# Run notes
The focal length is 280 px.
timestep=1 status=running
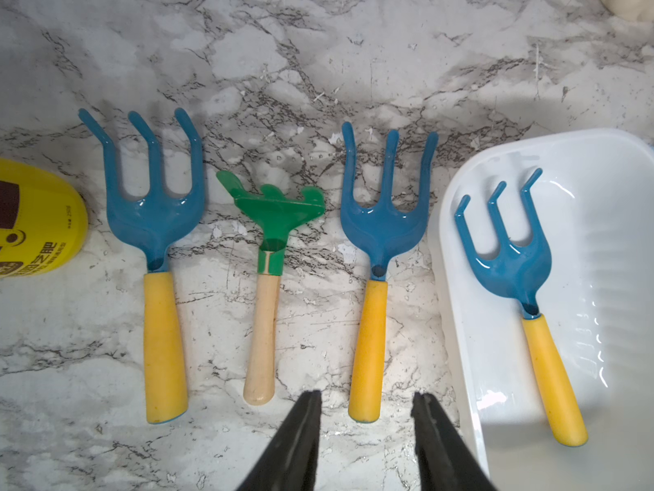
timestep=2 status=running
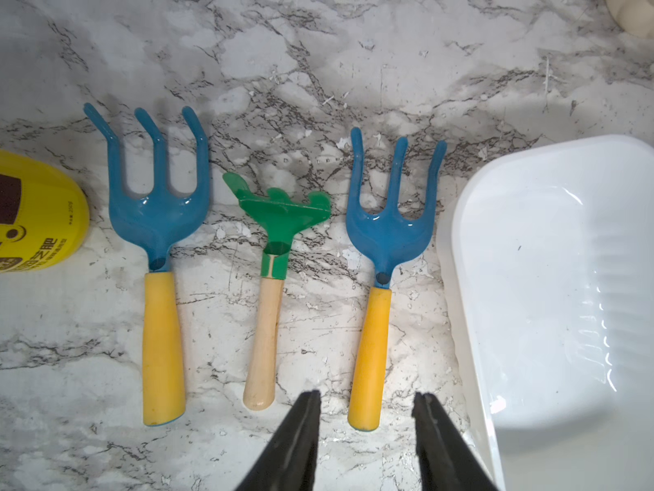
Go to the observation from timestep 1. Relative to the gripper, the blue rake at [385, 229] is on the right.
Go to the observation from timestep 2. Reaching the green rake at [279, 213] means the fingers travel 7 centimetres left, 1 centimetre up and 14 centimetres forward.
